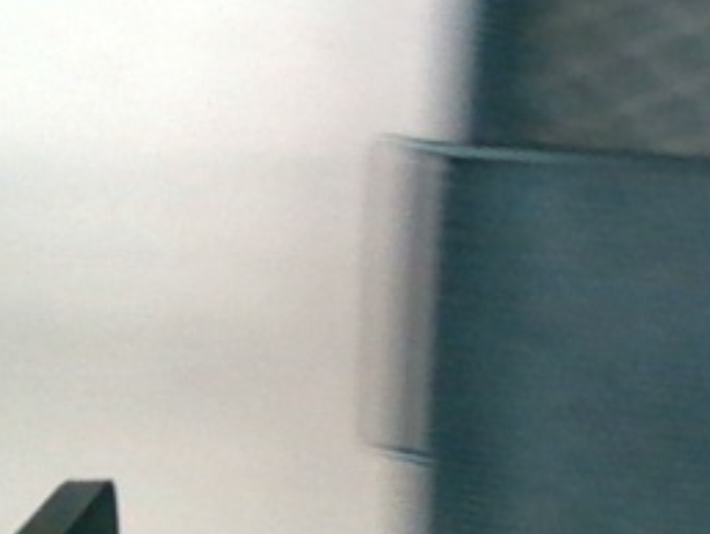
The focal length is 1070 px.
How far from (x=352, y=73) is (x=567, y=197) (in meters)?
0.166

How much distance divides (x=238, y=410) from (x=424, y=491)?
0.578 feet

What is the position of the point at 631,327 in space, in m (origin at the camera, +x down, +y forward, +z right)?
(0.017, 0.296, 0.077)

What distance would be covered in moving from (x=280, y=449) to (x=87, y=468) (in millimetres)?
88

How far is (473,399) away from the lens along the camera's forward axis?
0.315 m

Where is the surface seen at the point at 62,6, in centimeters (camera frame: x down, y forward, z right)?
(-10.8, 45.3, -12.0)

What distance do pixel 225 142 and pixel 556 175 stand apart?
200mm

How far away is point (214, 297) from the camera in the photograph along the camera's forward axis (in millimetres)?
462

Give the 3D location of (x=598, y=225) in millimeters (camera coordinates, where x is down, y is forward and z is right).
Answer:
(-11, 283, 65)

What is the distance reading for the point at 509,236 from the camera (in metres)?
0.291

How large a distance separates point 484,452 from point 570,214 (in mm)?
84

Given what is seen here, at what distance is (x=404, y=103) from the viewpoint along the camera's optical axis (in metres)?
0.422

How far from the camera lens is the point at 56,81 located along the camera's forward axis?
1.511 feet

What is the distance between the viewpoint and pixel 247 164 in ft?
1.461

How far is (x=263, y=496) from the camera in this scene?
18.73 inches

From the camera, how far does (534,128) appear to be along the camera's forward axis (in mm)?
409

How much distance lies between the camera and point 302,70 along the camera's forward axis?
16.95 inches
